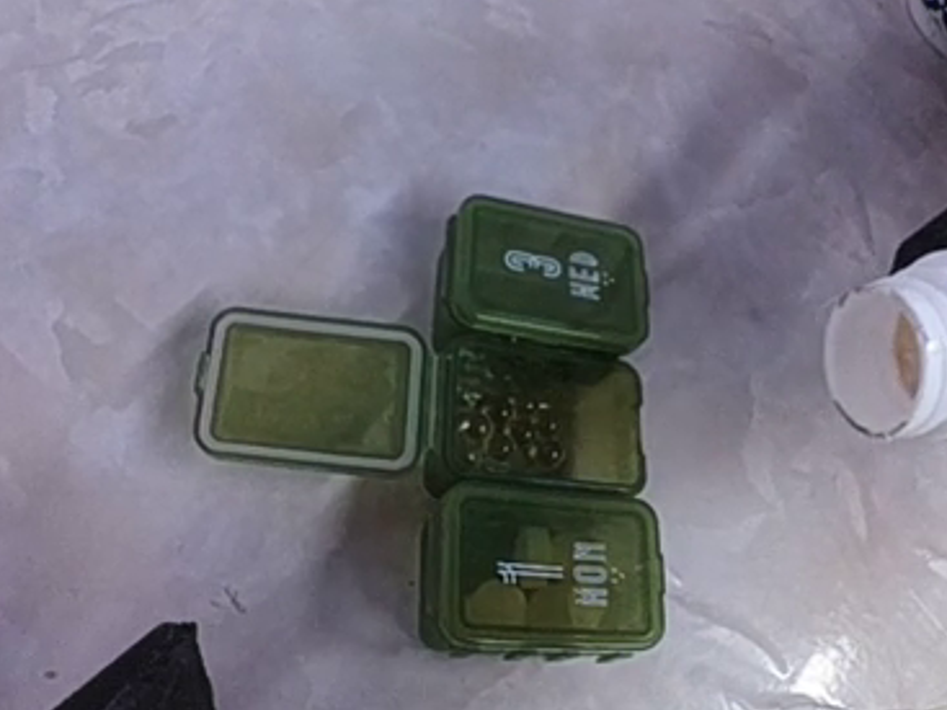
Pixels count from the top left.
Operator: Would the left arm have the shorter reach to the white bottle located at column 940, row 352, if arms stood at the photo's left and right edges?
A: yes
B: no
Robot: B: no
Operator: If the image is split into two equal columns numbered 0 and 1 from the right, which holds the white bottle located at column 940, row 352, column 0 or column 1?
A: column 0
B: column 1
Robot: A: column 0
